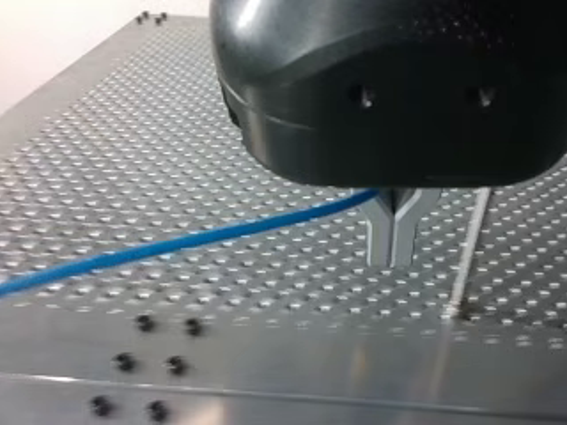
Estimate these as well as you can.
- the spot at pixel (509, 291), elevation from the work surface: 0mm.
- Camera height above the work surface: 253mm.
